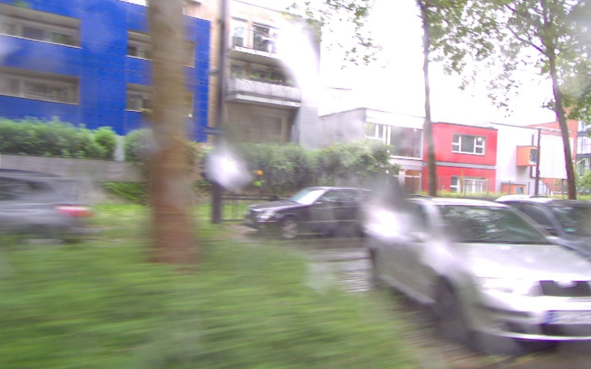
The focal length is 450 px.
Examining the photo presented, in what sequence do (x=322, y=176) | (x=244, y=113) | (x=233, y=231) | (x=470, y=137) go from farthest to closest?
1. (x=470, y=137)
2. (x=244, y=113)
3. (x=322, y=176)
4. (x=233, y=231)

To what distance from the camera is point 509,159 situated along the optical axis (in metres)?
42.6

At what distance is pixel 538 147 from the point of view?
42321 mm

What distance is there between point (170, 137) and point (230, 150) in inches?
776

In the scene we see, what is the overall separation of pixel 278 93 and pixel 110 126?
36.8ft

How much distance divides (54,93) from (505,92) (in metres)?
21.6

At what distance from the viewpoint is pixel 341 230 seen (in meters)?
12.4

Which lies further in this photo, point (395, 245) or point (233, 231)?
point (395, 245)

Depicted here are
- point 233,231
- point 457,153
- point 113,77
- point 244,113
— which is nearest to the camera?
point 233,231

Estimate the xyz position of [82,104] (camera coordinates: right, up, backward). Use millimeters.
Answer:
(-10872, 3903, -22819)

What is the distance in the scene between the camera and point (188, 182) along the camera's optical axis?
175 inches

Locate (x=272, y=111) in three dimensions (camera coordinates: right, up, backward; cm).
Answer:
(-174, 525, -3366)

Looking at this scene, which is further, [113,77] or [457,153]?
[457,153]

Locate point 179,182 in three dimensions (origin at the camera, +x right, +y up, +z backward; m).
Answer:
(-1.12, 0.01, -4.29)

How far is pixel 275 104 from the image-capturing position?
30.4 metres

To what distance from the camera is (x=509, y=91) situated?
67.2 feet

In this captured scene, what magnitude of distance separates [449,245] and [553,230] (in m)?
0.94

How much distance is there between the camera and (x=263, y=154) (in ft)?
81.6

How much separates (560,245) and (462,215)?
7.49 feet

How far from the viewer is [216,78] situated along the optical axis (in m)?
12.7

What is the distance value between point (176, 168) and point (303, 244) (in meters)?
2.40

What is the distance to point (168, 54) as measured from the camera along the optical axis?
435 centimetres

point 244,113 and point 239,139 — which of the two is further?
point 244,113
